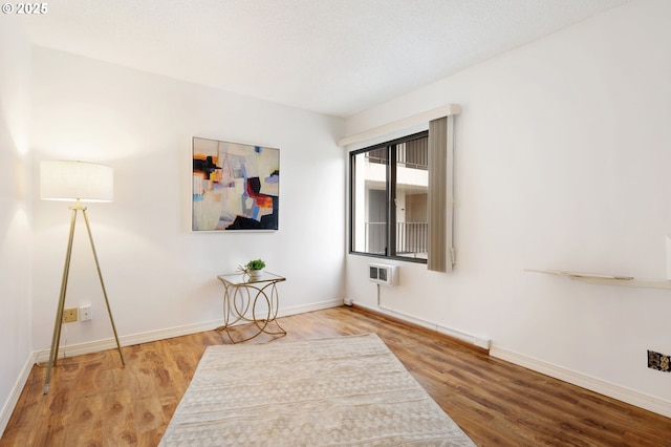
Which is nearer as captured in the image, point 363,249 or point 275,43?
point 275,43

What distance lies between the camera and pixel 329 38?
8.71 feet

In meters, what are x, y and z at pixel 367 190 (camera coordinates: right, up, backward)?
(0.44, 0.46, -4.62)

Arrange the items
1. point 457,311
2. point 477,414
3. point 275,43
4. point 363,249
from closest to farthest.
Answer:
point 477,414 → point 275,43 → point 457,311 → point 363,249

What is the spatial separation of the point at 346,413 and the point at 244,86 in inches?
127

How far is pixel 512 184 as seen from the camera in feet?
9.39

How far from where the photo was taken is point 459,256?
10.7ft

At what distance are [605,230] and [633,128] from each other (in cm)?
69

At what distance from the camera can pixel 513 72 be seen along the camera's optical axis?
285cm

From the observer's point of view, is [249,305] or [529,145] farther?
[249,305]

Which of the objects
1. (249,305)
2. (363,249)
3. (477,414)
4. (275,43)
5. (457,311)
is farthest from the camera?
(363,249)

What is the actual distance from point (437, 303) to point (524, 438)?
1.68 meters

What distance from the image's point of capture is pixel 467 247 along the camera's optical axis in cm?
320

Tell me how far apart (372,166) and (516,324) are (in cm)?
255

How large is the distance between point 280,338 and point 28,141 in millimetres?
2727

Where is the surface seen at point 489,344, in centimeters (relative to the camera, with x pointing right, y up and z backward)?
(136, -108, -298)

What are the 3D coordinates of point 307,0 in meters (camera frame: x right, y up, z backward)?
(-0.18, 1.47, -2.21)

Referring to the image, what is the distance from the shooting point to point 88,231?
2.68 metres

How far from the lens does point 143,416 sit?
2.03 meters

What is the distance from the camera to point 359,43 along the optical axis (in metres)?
2.73

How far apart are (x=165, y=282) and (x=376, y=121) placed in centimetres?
304

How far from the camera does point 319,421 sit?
6.40ft

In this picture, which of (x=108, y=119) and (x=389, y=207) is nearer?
(x=108, y=119)
